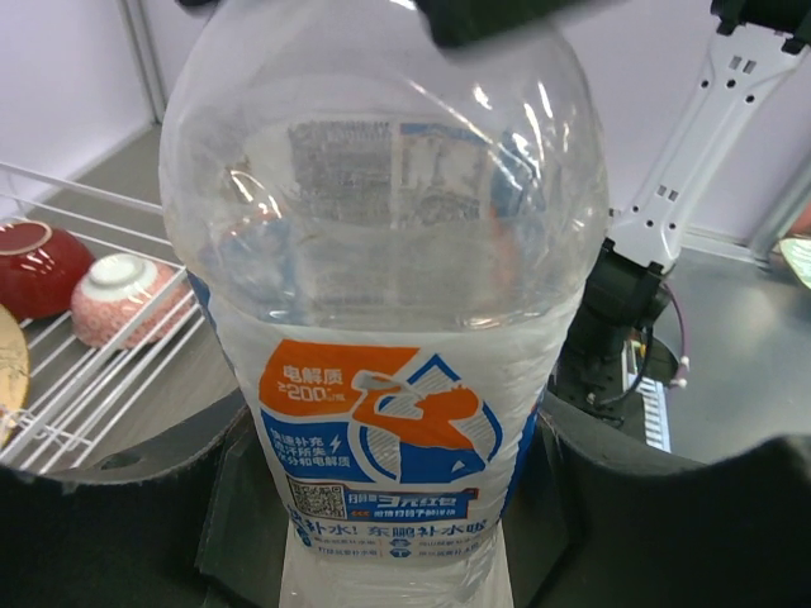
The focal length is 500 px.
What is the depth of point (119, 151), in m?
0.790
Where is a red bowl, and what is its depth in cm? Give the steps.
Position in the image: (43, 260)
Edge pixels: (46, 224), (46, 317)
Size in pixels = 317 - 224 = 93 px
Physical size ≈ 9.8 cm
Depth = focal length × physical size / size in pixels = 500 × 9.8 / 93 = 52.7 cm
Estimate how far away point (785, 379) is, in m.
0.576
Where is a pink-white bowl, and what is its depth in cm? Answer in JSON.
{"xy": [122, 281], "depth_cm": 47.6}
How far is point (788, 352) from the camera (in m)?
0.608
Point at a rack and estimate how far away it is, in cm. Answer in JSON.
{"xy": [103, 389], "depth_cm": 47.3}
